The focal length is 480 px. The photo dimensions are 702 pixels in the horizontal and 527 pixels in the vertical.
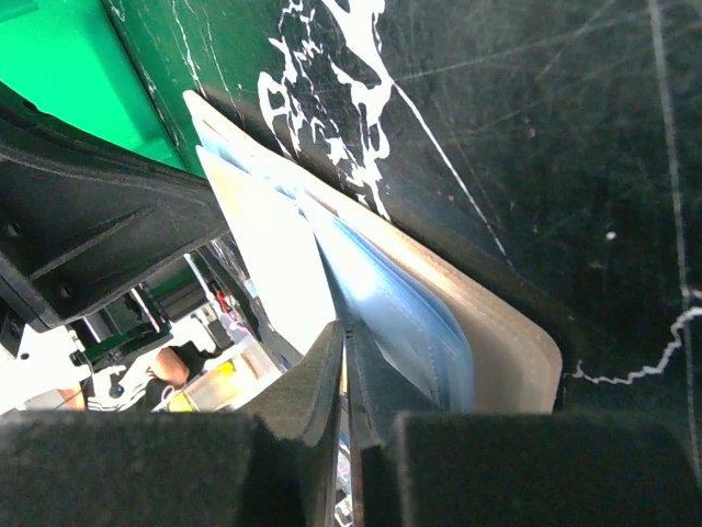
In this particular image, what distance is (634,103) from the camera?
0.04m

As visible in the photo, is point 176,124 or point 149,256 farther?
point 176,124

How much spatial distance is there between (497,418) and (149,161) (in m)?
0.18

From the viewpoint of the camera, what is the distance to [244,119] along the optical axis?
14.3 cm

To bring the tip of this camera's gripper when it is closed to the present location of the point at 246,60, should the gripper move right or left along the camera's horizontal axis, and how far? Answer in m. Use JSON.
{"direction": "left", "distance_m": 0.024}

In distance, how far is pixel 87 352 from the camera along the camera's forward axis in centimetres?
42.0

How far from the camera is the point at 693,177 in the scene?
44 mm

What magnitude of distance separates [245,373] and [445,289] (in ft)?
3.03

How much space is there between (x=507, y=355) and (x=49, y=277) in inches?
6.64

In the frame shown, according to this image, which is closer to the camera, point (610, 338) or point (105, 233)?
point (610, 338)

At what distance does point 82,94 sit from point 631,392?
0.26m

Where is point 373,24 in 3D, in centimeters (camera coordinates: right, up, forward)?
(0.3, 3.5, 7.0)

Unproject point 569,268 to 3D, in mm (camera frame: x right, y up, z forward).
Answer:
(29, -1, 63)

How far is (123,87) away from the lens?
0.25m

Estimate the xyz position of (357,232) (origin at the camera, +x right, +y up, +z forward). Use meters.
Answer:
(0.001, 0.007, 0.109)

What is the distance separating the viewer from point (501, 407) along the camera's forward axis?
0.299 feet

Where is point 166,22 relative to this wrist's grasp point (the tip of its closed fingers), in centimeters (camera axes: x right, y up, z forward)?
(-5.9, 10.1, 0.8)

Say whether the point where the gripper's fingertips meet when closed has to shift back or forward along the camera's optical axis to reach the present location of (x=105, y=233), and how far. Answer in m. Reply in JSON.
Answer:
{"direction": "forward", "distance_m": 0.026}

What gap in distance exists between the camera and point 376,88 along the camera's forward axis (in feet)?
0.26

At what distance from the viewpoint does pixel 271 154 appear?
13.3cm

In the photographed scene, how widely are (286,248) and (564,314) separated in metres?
0.10

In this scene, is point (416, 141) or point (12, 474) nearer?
point (12, 474)

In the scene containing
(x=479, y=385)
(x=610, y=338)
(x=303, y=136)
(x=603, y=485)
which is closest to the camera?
(x=603, y=485)

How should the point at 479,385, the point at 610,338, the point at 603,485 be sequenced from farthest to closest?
the point at 479,385 → the point at 610,338 → the point at 603,485

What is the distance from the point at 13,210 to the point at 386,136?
5.66 inches

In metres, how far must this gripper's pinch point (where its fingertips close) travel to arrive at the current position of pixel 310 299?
0.02

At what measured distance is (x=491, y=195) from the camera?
2.71 inches
